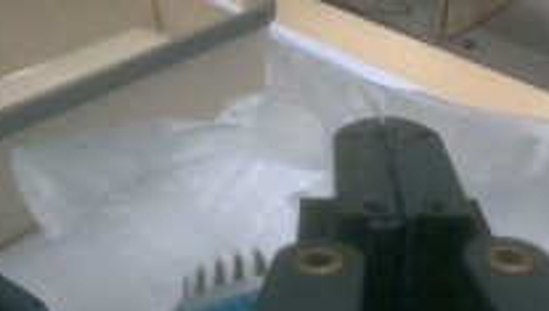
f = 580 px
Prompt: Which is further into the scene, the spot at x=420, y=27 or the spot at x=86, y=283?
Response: The spot at x=420, y=27

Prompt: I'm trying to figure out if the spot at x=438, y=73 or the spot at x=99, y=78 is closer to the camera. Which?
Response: The spot at x=99, y=78

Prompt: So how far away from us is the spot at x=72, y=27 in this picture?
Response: 51 centimetres

